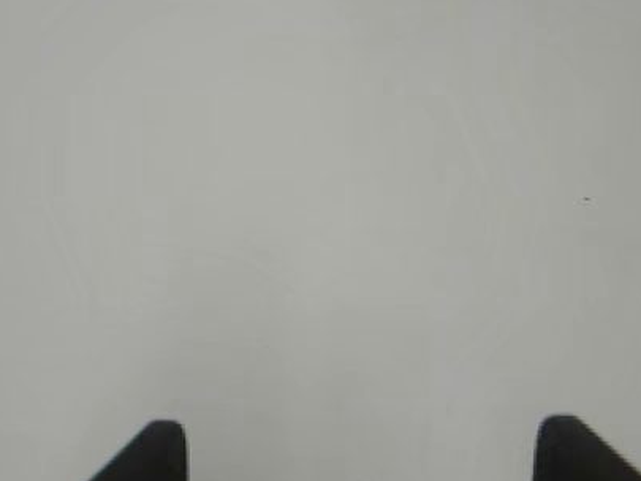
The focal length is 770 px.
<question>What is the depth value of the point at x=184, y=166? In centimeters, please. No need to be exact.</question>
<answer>45 cm</answer>
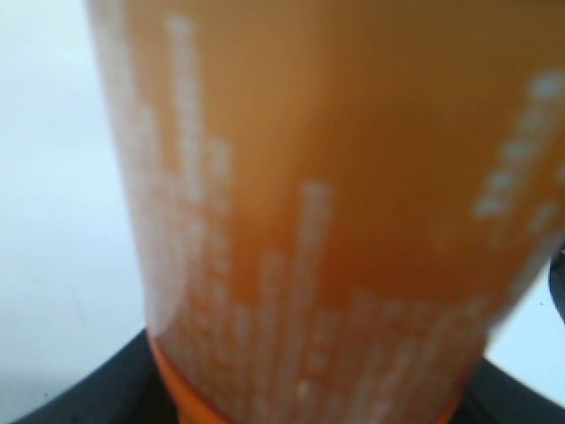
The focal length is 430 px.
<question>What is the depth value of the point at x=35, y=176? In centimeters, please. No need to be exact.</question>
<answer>22 cm</answer>
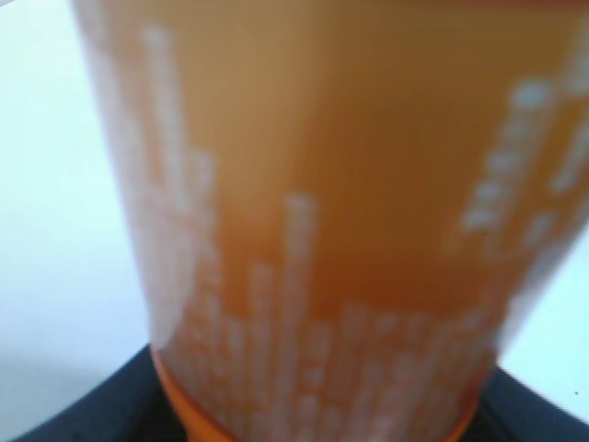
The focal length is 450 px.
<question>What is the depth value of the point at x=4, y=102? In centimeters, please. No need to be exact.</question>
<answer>22 cm</answer>
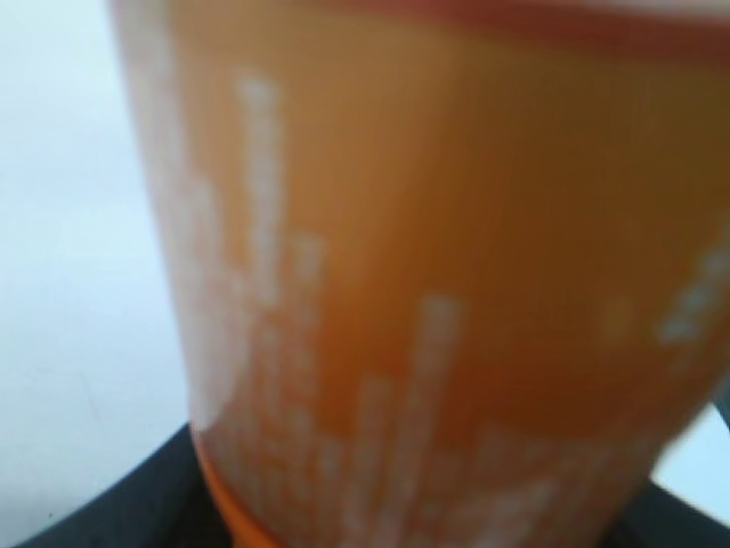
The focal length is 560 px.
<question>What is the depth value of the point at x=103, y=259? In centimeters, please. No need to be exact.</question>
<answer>22 cm</answer>
